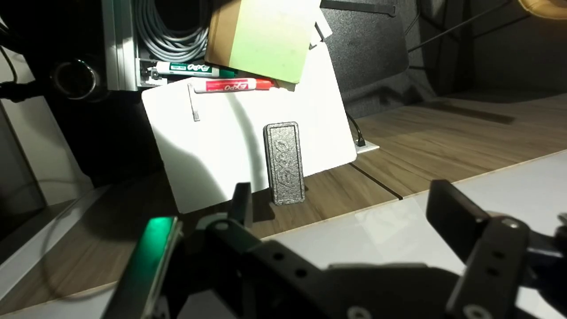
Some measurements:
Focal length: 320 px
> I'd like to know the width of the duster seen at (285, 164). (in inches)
Approximately 2.2 inches.
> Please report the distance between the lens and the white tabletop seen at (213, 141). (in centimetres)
Approximately 51.2 centimetres.
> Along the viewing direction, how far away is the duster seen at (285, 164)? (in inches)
Approximately 20.0 inches.
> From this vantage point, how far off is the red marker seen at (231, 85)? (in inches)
Approximately 19.6 inches.
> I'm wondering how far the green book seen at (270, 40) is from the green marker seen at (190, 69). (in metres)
Approximately 0.130 metres.
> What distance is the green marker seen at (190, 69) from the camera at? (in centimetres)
Approximately 49.7 centimetres.
